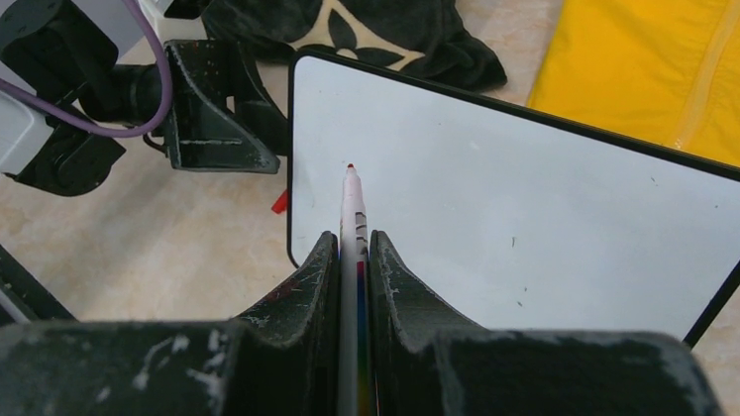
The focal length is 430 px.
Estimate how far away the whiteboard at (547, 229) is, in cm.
27.4
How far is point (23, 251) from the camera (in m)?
0.515
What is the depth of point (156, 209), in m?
0.506
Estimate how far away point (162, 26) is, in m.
0.323
